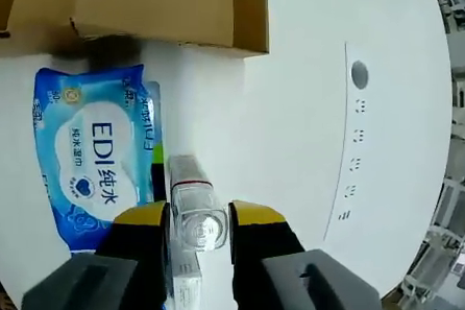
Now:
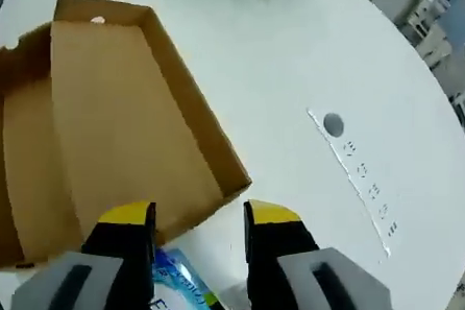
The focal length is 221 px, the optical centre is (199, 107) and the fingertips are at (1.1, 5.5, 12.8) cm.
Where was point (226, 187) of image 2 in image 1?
[240, 41]
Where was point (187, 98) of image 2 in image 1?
out of view
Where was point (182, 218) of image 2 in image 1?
[180, 38]
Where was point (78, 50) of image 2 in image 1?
out of view
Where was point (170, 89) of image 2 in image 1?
out of view
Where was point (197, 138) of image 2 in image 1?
out of view
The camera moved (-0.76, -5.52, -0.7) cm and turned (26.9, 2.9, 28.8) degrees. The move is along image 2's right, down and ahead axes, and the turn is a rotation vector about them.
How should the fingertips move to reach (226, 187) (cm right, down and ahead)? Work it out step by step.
Match in image 1: (240, 41)
Lens distortion: too large to triangulate
Depth by eye ≈ 22.1 cm
Right of the camera ≈ 2.9 cm
Down from the camera ≈ 8.5 cm
From the fingertips = (right, down, depth) - fingertips = (2.9, 8.5, 22.1) - (1.1, 5.5, 12.8) = (1.8, 3.0, 9.3) cm
If I closed now, would that point be between the fingertips? no
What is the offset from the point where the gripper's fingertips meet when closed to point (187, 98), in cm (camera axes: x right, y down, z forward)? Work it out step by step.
Match in image 1: out of view, so can't triangulate
Depth by eye ≈ 26.2 cm
Right of the camera = (x - centre x) · depth / focal length = (187 - 199) · 26.2 / 221 = -1.4 cm
Down from the camera = (y - centre y) · depth / focal length = (98 - 107) · 26.2 / 221 = -1.1 cm
From the fingertips = (right, down, depth) - fingertips = (-1.4, -1.1, 26.2) - (1.1, 5.5, 12.8) = (-2.5, -6.6, 13.4) cm
If I closed now, would that point be between the fingertips? no
